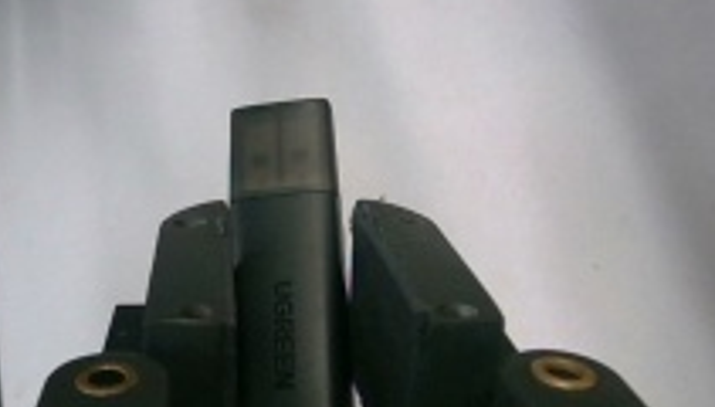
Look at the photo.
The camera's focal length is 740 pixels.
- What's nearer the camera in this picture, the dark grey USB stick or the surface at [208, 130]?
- the dark grey USB stick
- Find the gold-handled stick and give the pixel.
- not in view
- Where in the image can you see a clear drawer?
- not in the image
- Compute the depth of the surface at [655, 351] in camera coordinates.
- about 0.200 meters
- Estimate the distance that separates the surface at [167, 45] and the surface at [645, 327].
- about 0.182 meters
